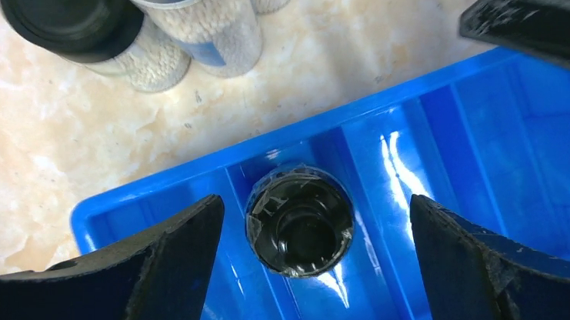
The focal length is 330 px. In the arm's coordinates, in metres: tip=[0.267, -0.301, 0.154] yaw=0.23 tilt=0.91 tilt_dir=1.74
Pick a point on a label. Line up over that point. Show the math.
Label: at (205, 52)
Spot straight below the gripper: (313, 201)
Error right in the image ≈ -0.065 m
Error up in the image ≈ 0.087 m
Image right, in the arm's axes = (cos(yaw), sin(yaw)) = (cos(0.23), sin(0.23)) = (0.974, 0.228)
Image up, in the arm's axes = (-sin(yaw), cos(yaw)) = (-0.228, 0.974)
Move = error right · image right + error up · image up = -0.065 · (0.974, 0.228) + 0.087 · (-0.228, 0.974) = (-0.083, 0.070) m
Target = tip + move = (0.267, -0.301) + (-0.083, 0.070) = (0.184, -0.231) m
Distance to move = √((-0.083)² + 0.070²) = 0.109 m
Lined up before the move (within 0.02 m)? 0.109 ≥ 0.02, so no
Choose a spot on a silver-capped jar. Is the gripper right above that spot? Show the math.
Silver-capped jar: at (198, 5)
Spot straight below the gripper: (313, 201)
Error right in the image ≈ -0.054 m
Error up in the image ≈ 0.090 m
Image right, in the arm's axes = (cos(yaw), sin(yaw)) = (cos(0.23), sin(0.23)) = (0.974, 0.228)
Image up, in the arm's axes = (-sin(yaw), cos(yaw)) = (-0.228, 0.974)
Move = error right · image right + error up · image up = -0.054 · (0.974, 0.228) + 0.090 · (-0.228, 0.974) = (-0.073, 0.075) m
Target = tip + move = (0.267, -0.301) + (-0.073, 0.075) = (0.194, -0.226) m
Distance to move = √((-0.073)² + 0.075²) = 0.105 m
Lined up (within 0.02 m)? 0.105 ≥ 0.02, so no
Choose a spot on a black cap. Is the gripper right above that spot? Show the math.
Black cap: at (68, 13)
Spot straight below the gripper: (313, 201)
Error right in the image ≈ -0.122 m
Error up in the image ≈ 0.092 m
Image right, in the arm's axes = (cos(yaw), sin(yaw)) = (cos(0.23), sin(0.23)) = (0.974, 0.228)
Image up, in the arm's axes = (-sin(yaw), cos(yaw)) = (-0.228, 0.974)
Move = error right · image right + error up · image up = -0.122 · (0.974, 0.228) + 0.092 · (-0.228, 0.974) = (-0.140, 0.062) m
Target = tip + move = (0.267, -0.301) + (-0.140, 0.062) = (0.127, -0.239) m
Distance to move = √((-0.140)² + 0.062²) = 0.153 m
Lined up (within 0.02 m)? 0.153 ≥ 0.02, so no
